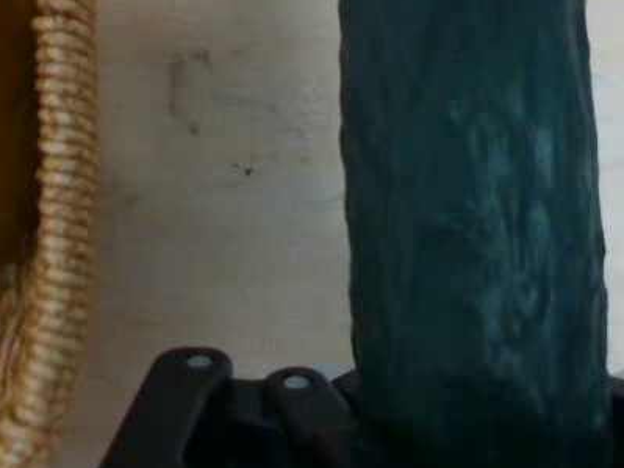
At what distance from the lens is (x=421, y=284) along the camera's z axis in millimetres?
136

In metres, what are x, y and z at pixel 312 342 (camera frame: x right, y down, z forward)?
(0.000, 0.027, 0.233)

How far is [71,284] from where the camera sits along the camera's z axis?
16.2 cm

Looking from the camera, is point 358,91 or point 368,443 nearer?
point 368,443

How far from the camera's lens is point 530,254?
0.134 metres

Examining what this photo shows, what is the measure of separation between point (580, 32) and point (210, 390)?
0.077m

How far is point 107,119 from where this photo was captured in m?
0.237

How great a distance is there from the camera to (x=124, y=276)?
9.24 inches

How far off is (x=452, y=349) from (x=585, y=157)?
3.4cm

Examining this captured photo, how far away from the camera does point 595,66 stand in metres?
0.236

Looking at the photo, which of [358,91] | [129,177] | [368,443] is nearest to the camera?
[368,443]

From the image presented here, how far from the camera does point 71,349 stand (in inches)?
6.41

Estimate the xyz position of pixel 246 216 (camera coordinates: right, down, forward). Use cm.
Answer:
(-1.6, -0.4, 23.5)

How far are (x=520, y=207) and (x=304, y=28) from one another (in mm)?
119

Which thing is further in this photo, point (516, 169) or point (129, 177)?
point (129, 177)

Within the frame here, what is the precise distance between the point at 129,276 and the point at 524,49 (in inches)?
5.15

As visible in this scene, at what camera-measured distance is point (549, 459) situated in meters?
0.135

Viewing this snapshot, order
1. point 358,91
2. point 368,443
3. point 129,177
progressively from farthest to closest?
1. point 129,177
2. point 358,91
3. point 368,443

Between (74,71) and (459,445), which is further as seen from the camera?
(74,71)

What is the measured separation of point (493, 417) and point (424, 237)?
27mm

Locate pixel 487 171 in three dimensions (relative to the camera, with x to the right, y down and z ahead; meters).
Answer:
(0.025, -0.009, 0.133)

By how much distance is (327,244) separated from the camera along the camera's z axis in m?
0.234

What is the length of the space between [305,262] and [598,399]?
0.106 meters
